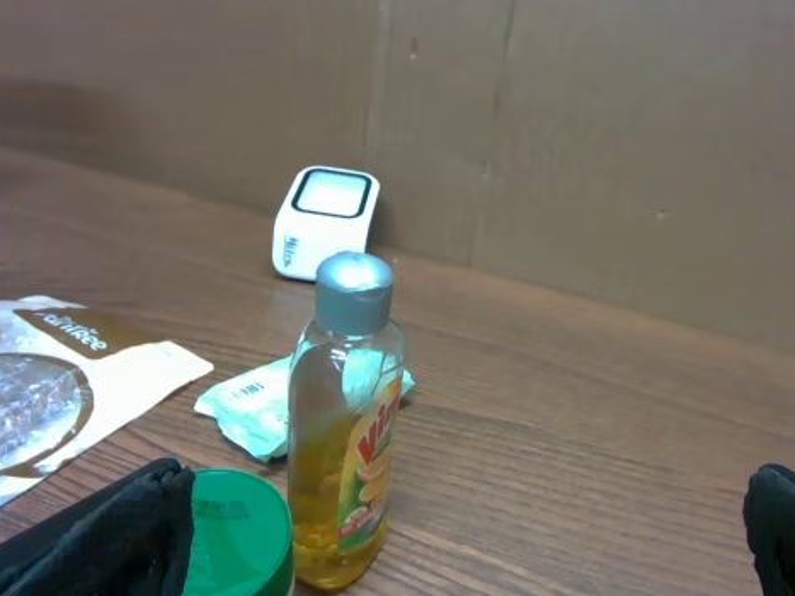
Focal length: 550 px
fingertips—the green-lidded jar near column 242, row 559 distance? [inches]
Answer:
5.4 inches
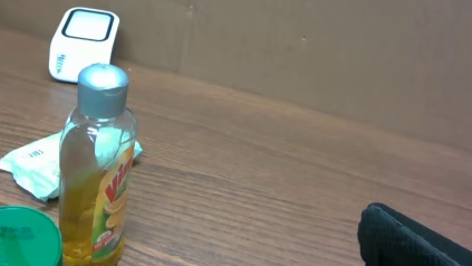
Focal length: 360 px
fingertips—the bottle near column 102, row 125 distance? [inches]
Answer:
5.5 inches
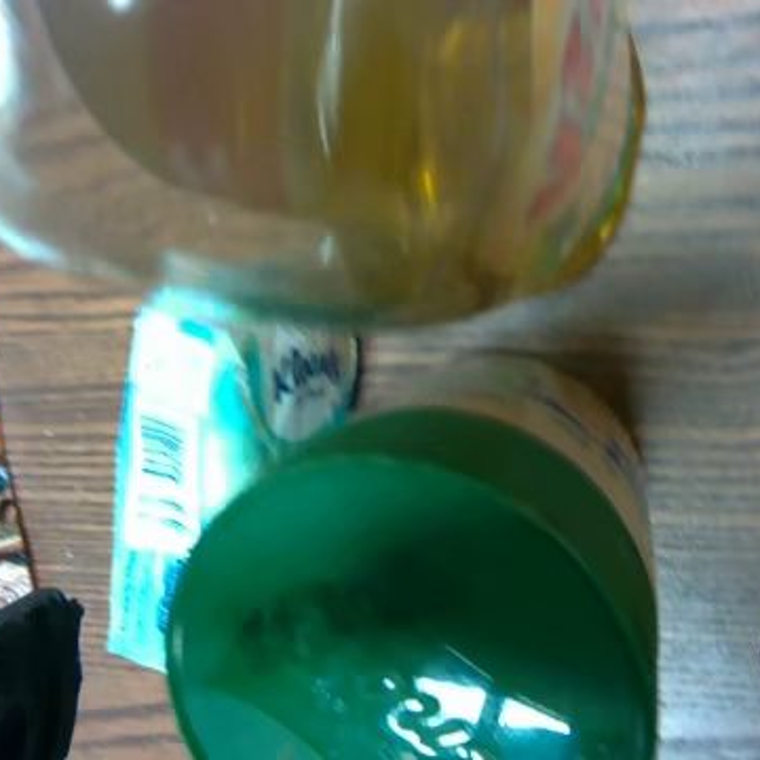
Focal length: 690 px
fingertips—the green-lidded jar distance? [inches]
Answer:
0.5 inches
